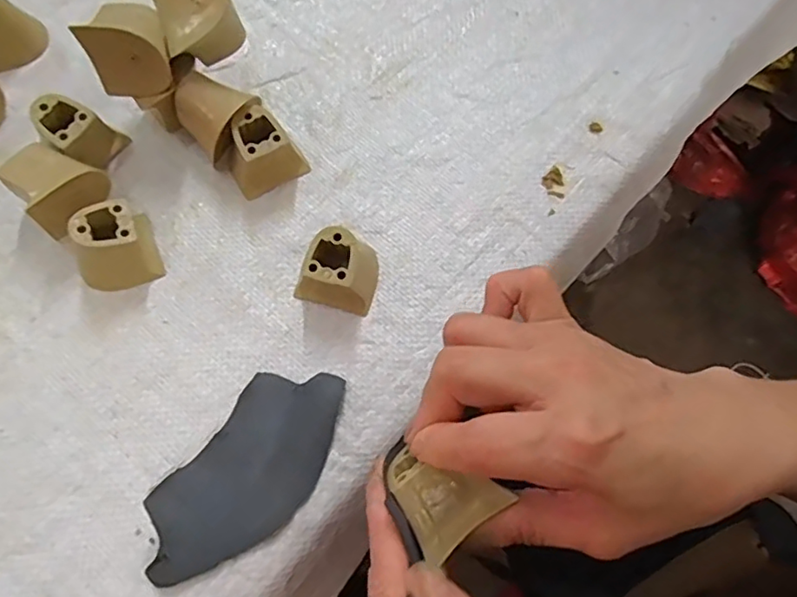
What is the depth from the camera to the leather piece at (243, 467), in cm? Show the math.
Edges: (337, 376), (151, 583)
True size across the line of sight ≈ 14.4 cm
Size in the image = √((337 − 151)² + (583 − 376)²) = 278 px
Focal length ≈ 580 px
Depth = focal length × true size / size in the image = 580 × 14.4 / 278 = 30.0 cm
